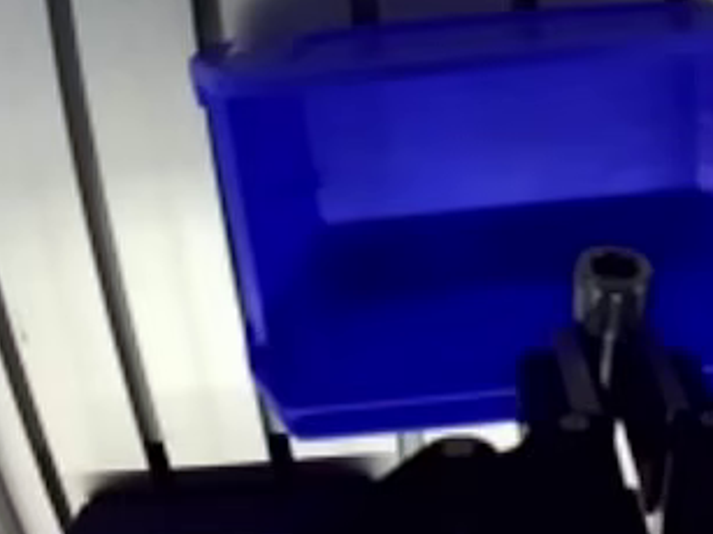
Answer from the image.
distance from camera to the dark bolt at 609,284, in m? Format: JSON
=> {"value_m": 0.158}
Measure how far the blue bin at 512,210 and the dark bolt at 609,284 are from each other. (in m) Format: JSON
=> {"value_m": 0.133}
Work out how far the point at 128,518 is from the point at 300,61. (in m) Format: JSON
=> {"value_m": 0.203}
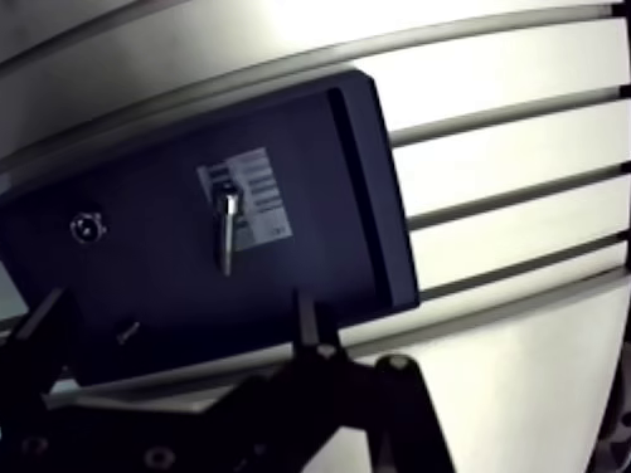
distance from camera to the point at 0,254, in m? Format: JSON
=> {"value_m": 0.218}
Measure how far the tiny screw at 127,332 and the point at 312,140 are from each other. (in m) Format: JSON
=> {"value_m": 0.155}
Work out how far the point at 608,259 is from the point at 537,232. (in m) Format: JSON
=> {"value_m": 0.073}
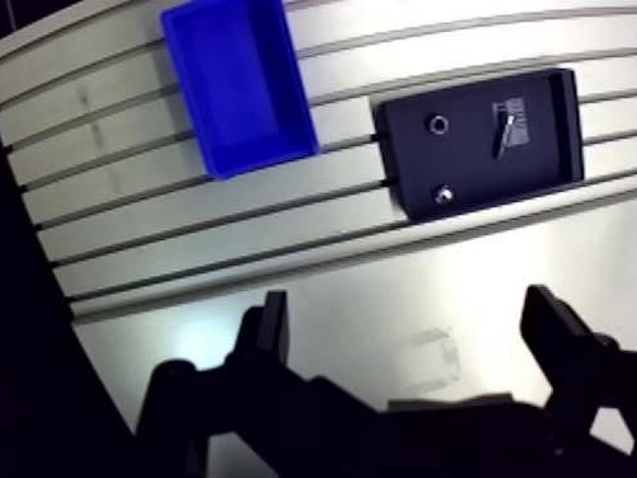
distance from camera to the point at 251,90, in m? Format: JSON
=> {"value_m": 0.465}
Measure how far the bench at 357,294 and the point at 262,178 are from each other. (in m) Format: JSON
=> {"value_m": 0.168}
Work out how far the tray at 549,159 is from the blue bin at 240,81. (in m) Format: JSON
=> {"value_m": 0.343}
